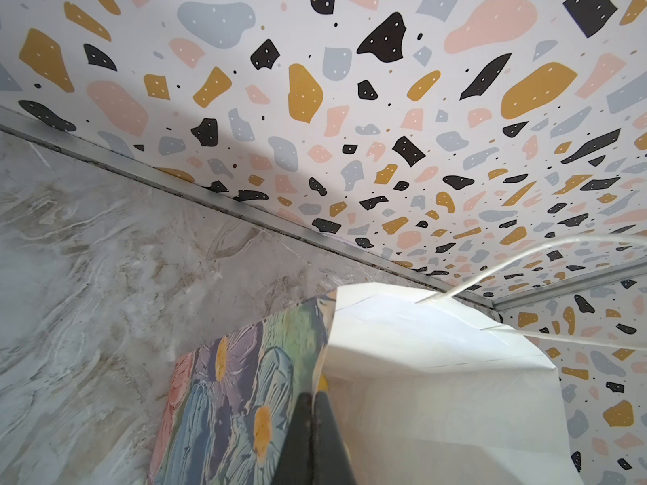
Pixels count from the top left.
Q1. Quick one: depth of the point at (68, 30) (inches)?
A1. 9.4 in.

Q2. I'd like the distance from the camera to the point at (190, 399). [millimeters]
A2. 191 mm.

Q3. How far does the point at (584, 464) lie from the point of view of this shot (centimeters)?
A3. 63.9 cm.

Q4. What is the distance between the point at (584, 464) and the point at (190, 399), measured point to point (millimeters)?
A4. 919 mm.

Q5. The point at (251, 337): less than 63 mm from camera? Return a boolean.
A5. False

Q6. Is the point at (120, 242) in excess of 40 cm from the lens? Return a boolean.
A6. False

